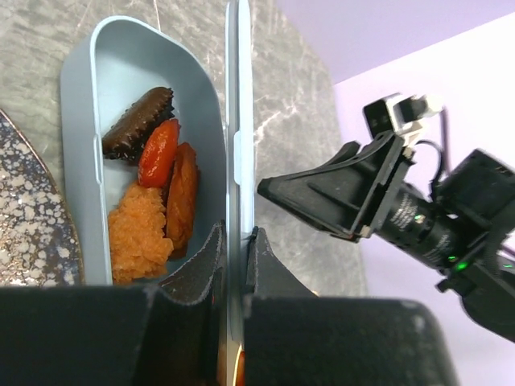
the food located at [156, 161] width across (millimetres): 22
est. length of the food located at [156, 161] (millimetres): 49
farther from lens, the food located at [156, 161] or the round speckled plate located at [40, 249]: food
